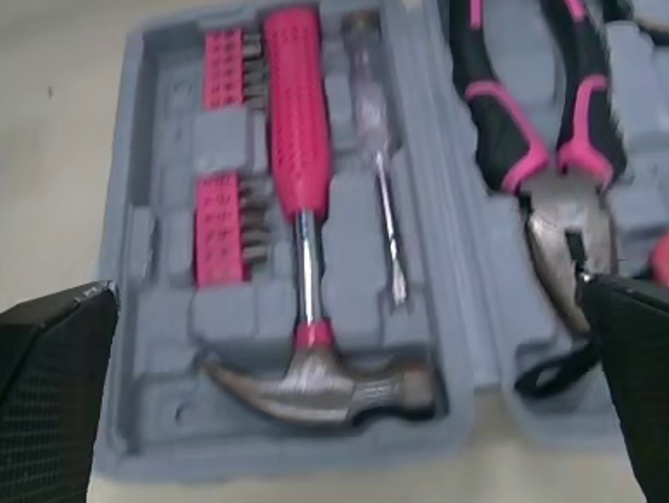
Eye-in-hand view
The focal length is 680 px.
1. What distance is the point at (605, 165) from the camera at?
About 9.0 inches.
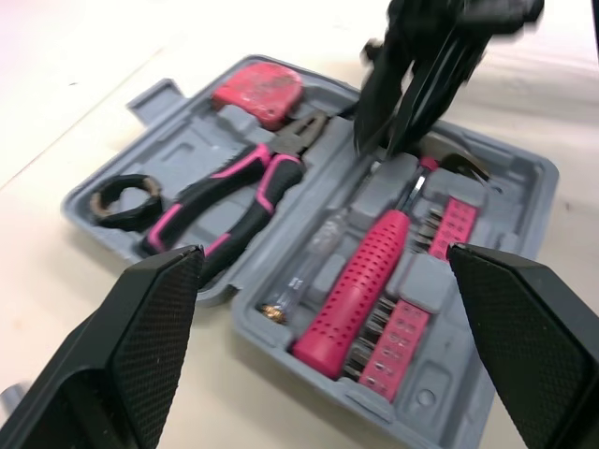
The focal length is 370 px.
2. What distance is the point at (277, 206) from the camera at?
About 8.8 inches.
